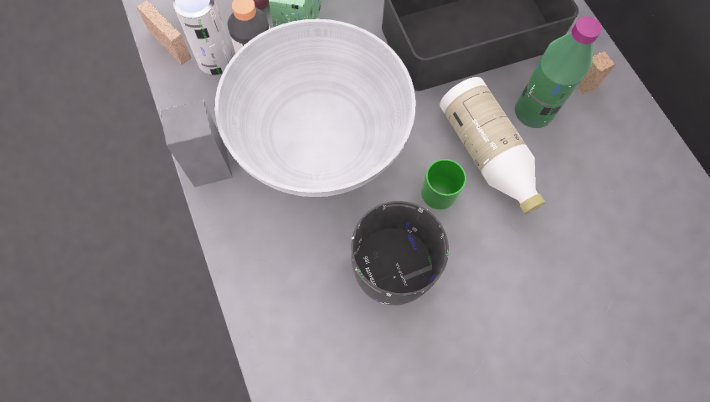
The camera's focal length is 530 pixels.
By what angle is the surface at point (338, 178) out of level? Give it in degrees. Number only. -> 41
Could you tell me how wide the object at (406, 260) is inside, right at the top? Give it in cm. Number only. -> 10.9
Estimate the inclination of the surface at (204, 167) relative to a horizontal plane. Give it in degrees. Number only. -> 90
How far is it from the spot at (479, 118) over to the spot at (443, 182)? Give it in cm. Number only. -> 10.0
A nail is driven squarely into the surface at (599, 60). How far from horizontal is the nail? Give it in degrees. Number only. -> 89
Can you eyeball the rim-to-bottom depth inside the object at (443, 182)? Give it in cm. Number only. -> 4.7
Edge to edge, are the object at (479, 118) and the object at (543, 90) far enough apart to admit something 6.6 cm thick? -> no
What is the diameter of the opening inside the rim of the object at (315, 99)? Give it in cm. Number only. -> 24.7
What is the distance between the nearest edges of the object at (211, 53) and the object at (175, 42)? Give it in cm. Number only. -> 1.1
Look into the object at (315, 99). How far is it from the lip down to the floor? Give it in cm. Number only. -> 8.7
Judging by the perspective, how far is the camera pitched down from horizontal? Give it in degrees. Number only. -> 69
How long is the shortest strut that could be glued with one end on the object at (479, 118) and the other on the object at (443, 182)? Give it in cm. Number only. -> 3.1
